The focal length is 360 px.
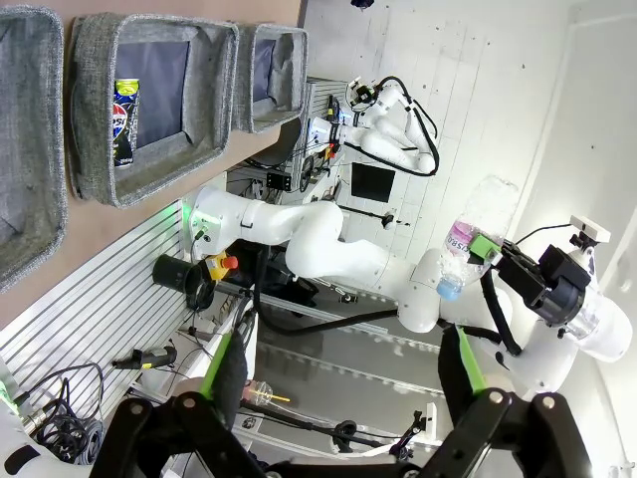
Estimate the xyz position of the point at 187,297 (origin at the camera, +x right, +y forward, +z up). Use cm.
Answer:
(-40.5, 103.5, -15.8)

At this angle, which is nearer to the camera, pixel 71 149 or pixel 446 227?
pixel 71 149

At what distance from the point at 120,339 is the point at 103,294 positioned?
15.0 cm

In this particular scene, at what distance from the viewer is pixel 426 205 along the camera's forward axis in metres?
3.63

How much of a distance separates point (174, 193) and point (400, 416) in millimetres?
2933

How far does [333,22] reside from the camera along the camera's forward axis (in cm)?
301.7

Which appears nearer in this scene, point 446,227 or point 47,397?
point 47,397

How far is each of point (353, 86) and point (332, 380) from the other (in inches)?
100.53

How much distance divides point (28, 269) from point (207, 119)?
407mm

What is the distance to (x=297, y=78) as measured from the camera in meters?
0.84

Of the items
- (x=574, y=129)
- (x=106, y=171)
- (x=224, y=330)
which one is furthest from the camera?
(x=574, y=129)

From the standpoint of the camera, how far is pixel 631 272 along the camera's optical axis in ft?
4.78

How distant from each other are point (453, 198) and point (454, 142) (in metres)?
0.58

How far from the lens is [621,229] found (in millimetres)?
1601

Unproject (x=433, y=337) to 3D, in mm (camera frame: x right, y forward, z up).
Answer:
(1279, 3896, -1051)

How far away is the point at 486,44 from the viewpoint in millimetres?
2713

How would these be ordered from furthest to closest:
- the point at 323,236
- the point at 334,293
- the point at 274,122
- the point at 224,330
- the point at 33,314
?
the point at 334,293 > the point at 224,330 > the point at 323,236 > the point at 274,122 > the point at 33,314

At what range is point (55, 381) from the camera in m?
0.52

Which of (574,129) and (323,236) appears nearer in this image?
(323,236)

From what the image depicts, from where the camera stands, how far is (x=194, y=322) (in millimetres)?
1130

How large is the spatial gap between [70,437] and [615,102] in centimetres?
314.5

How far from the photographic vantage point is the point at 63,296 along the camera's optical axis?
538mm

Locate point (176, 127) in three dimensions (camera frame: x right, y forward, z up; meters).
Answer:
(-0.238, 0.541, 0.192)
